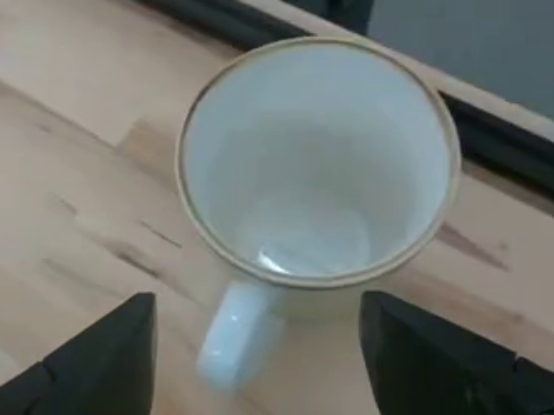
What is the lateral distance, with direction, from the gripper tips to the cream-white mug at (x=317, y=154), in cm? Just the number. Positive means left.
-3.1
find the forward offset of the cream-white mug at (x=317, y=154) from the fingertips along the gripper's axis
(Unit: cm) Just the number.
10.4
